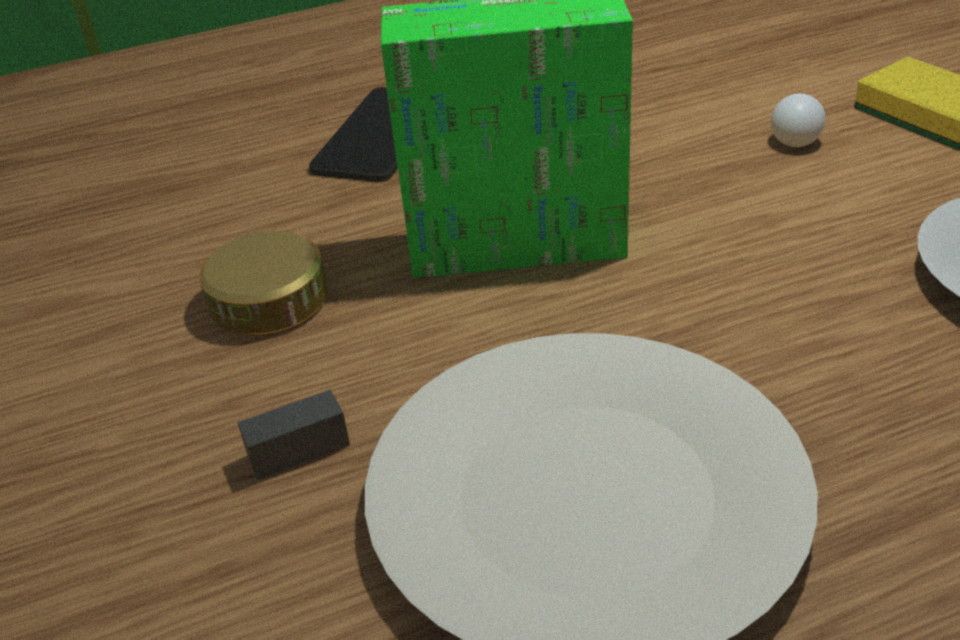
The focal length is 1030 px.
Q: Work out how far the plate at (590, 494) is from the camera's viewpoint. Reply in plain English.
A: Roughly 57.0 cm from the viewpoint.
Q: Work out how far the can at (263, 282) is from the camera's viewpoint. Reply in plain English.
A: Roughly 69.8 cm from the viewpoint.
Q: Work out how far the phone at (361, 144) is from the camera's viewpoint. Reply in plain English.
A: Roughly 89.6 cm from the viewpoint.
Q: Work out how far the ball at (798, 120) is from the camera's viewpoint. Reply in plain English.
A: Roughly 82.8 cm from the viewpoint.
